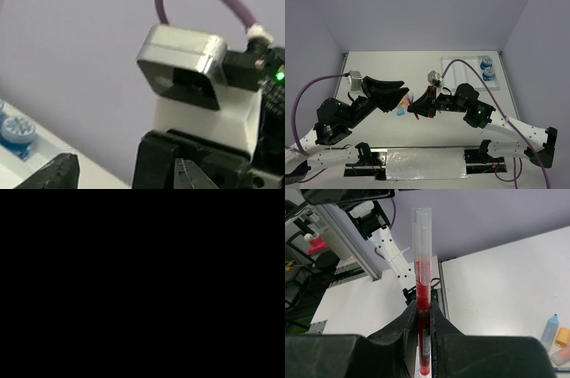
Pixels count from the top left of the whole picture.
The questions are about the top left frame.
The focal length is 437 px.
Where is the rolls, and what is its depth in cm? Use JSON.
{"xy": [17, 134], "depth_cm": 81.4}
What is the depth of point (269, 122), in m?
0.278
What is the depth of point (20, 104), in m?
1.059
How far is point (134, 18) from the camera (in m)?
0.852
